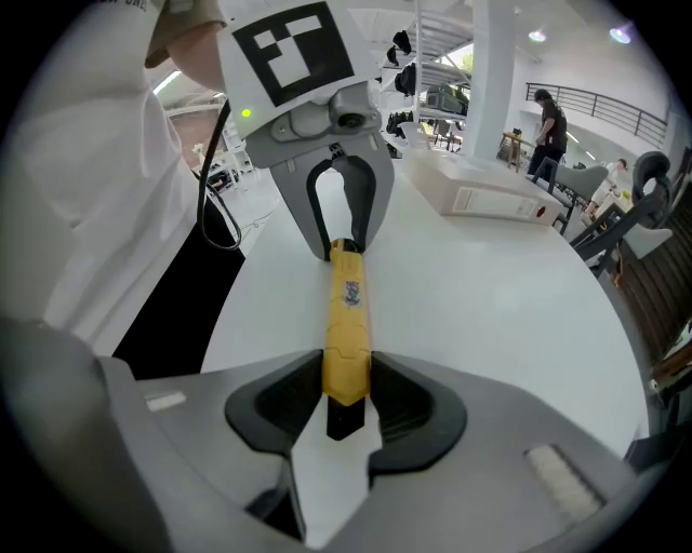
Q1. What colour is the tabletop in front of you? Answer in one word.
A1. White

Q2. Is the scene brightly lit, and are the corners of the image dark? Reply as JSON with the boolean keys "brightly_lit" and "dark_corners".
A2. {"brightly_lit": true, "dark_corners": true}

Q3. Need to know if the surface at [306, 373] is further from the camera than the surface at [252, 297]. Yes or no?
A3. No

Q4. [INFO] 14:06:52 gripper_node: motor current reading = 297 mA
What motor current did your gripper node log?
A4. The gripper node logged a motor current of 297 mA.

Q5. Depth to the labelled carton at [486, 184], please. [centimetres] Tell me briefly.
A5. 18.0cm or so.

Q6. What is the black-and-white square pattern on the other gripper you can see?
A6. It is a fiducial marker, the kind used for visual tracking.

